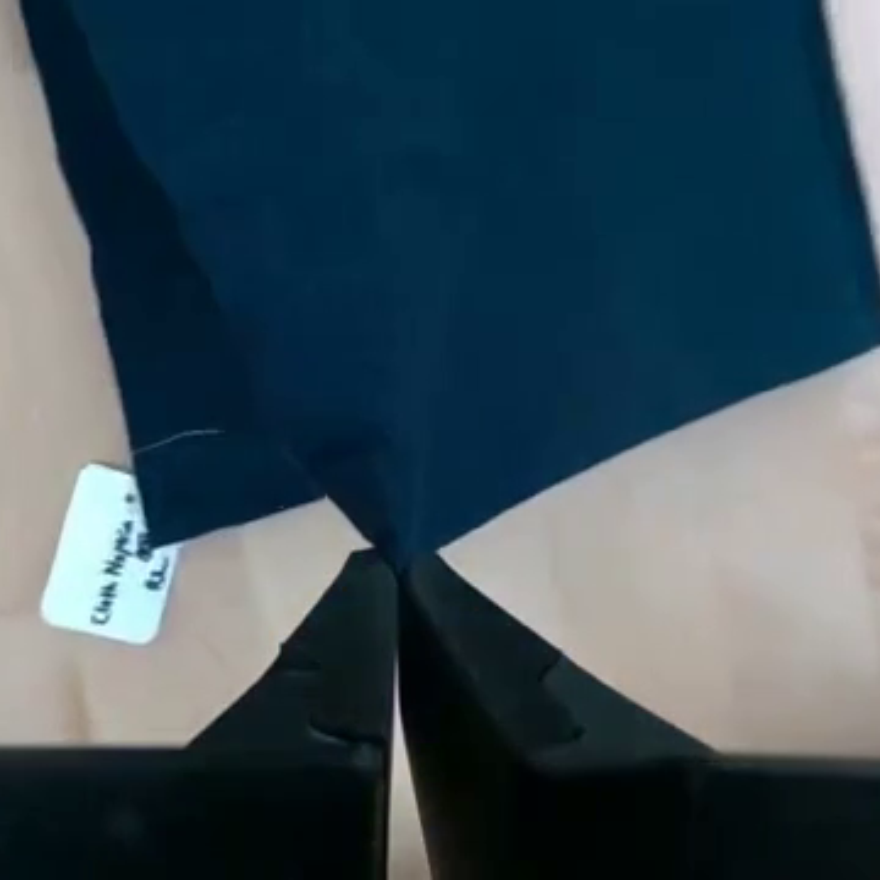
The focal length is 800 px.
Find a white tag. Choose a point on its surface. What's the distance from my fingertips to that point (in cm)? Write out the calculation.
Where the fingertips would meet: at (406, 578), depth ≈ 10.9 cm
White tag: at (108, 553), depth ≈ 24.2 cm
Ahead = object depth - fingertip depth = 24.2 - 10.9 = 13.3 cm
Right of the fingertips ≈ -7.8 cm
Down from the fingertips ≈ 1.5 cm
Straight-line distance = √(ahead² + right² + down²) = √(13.3² + (-7.8)² + 1.5²) = 15.5 cm
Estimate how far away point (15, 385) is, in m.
0.234
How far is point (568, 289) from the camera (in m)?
0.233
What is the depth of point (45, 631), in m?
0.245
